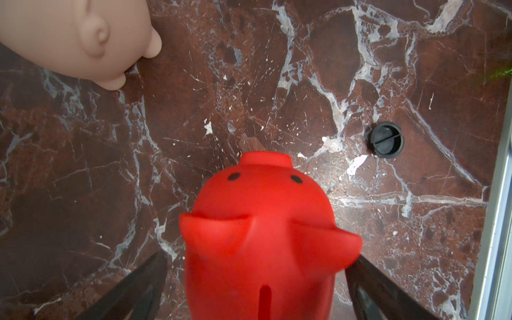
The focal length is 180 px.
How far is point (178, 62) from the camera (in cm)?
18.5
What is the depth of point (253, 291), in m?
0.078
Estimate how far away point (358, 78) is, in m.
0.192
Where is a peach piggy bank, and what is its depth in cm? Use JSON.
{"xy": [86, 39], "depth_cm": 11.2}
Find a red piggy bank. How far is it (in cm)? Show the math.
Location: (267, 252)
Opposite edges: (182, 236), (358, 236)
Span in pixels = 358 - 182 = 176 px
Physical span ≈ 7.2 cm
Depth = focal length × physical span / span in pixels = 180 × 7.2 / 176 = 7.4 cm
